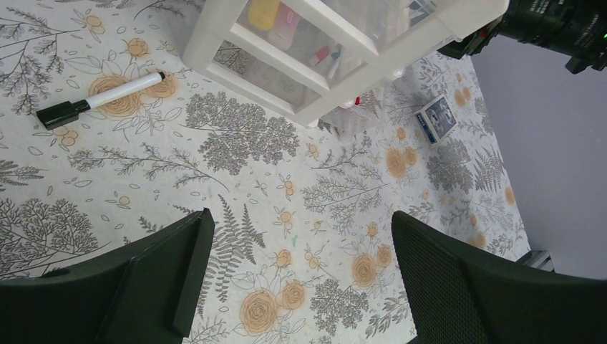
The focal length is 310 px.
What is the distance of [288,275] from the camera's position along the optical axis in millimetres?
324

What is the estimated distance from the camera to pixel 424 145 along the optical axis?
20.52 inches

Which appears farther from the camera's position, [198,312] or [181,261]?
[198,312]

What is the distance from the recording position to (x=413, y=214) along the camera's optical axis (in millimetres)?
463

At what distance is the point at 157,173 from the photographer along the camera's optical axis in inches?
10.80

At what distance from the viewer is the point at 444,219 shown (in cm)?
50.6

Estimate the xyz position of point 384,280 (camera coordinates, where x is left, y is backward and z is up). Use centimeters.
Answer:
(-10.3, -40.0, -13.7)

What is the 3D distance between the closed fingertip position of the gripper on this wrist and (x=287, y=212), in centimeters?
19.5

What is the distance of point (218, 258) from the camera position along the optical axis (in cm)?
28.9

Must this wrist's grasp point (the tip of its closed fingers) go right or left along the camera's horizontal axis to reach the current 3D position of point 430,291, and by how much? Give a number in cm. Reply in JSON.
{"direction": "right", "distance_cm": 4.5}

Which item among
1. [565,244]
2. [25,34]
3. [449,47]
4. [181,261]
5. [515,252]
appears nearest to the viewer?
[181,261]

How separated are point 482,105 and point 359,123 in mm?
427

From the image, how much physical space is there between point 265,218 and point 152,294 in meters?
0.23

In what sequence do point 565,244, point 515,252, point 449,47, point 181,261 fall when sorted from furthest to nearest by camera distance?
point 565,244
point 515,252
point 449,47
point 181,261

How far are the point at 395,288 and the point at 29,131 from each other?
0.42 meters

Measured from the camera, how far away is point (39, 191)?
0.23 metres

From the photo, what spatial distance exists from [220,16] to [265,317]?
0.902 feet

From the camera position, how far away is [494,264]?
0.08 metres

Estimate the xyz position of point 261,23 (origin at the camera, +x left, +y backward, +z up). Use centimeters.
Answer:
(3.8, -26.9, 13.4)

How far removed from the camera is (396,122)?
1.611 ft

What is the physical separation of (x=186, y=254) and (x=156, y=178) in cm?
18.4

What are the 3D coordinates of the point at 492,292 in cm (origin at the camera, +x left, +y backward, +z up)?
(-4.2, -6.9, -2.7)

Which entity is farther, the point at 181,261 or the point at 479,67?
the point at 479,67

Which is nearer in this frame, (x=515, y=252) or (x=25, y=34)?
(x=25, y=34)

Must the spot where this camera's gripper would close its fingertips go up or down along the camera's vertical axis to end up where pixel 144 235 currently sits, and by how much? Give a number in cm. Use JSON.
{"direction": "down", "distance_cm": 3.2}

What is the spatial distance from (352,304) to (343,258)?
0.180 feet

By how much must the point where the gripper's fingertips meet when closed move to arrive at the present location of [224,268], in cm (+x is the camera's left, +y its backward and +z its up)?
(7.4, -14.0, -6.9)
